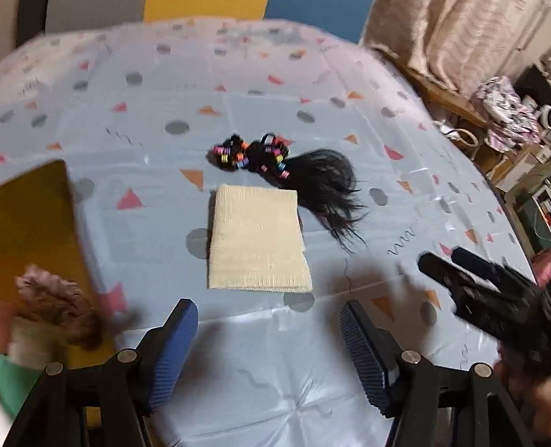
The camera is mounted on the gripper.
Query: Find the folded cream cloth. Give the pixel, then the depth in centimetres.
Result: (257, 245), 23.4 centimeters
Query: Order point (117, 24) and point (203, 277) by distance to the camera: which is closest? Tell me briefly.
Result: point (203, 277)
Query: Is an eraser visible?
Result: No
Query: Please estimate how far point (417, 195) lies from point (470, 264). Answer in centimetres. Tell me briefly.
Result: About 18.1 centimeters, straight-line.
